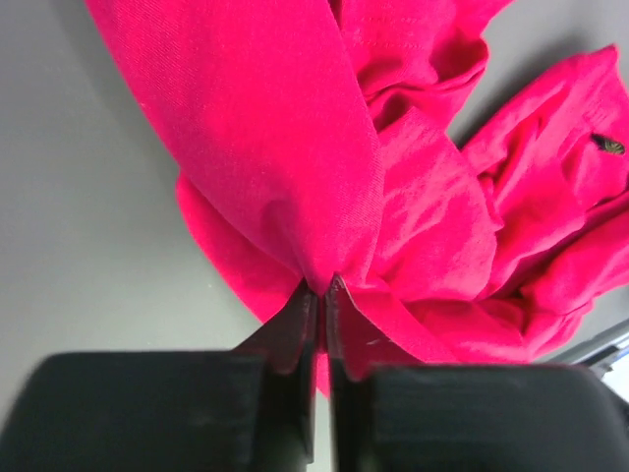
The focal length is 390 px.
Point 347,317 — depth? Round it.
I'd estimate 10 centimeters.
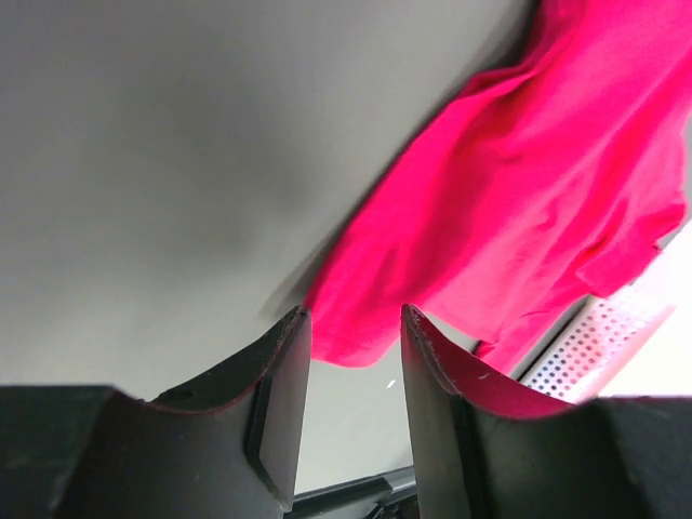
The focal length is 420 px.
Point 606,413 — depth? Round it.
I'd estimate 3 centimeters.
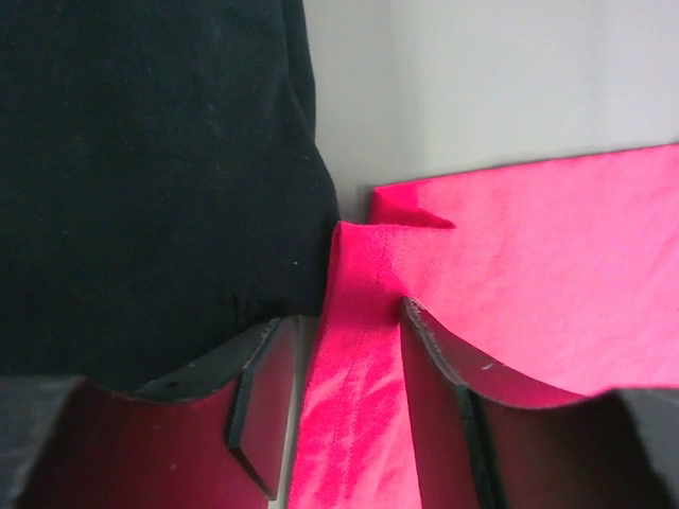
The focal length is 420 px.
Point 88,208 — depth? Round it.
I'd estimate 12 centimeters.
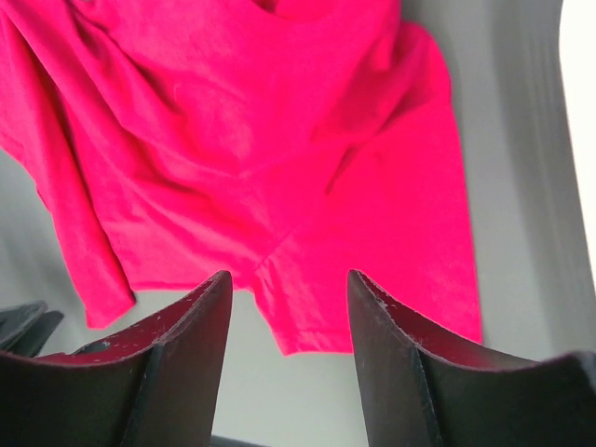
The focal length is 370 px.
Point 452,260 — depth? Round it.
I'd estimate 24 centimeters.
